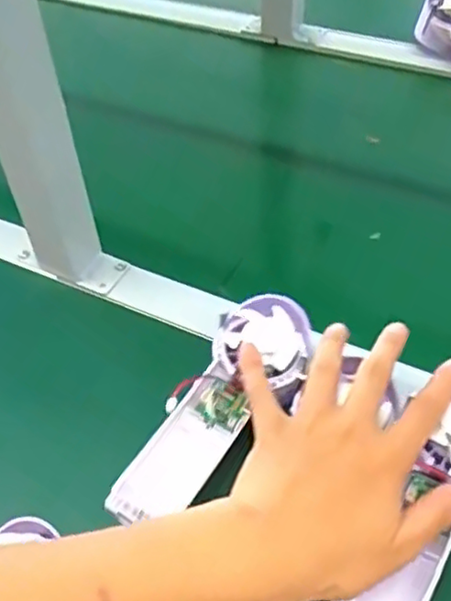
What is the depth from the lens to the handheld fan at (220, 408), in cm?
41.9
